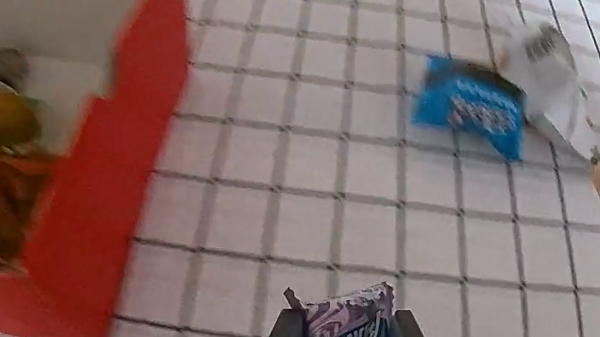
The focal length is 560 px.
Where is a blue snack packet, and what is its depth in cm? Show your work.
Pixel: (468, 97)
Edges: (423, 85), (522, 122)
Apparent size = √((522 − 423)² + (122 − 85)²) = 106 px
Physical size ≈ 6.9 cm
Depth = focal length × physical size ÷ apparent size = 560 × 6.9 ÷ 106 = 36.5 cm
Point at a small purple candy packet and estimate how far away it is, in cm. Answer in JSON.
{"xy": [345, 327], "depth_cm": 13.7}
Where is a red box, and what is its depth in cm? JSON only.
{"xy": [94, 11], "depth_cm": 31.6}
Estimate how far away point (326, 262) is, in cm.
30.3
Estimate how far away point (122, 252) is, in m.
0.27
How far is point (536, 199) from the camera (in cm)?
35.0
